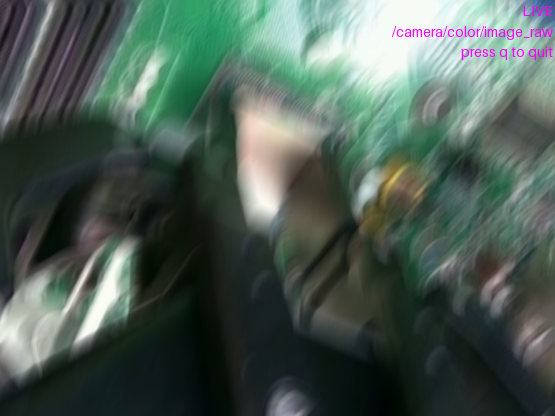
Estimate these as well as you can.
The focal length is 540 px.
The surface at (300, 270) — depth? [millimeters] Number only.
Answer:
136
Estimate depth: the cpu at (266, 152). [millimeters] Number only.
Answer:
155
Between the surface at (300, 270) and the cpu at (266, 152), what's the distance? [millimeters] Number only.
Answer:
38
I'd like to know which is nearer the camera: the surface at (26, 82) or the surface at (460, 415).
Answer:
surface at (460, 415)
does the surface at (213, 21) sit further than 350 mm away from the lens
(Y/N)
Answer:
N
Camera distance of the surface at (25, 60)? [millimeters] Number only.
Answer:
139
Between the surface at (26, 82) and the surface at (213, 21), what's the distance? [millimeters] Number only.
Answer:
54
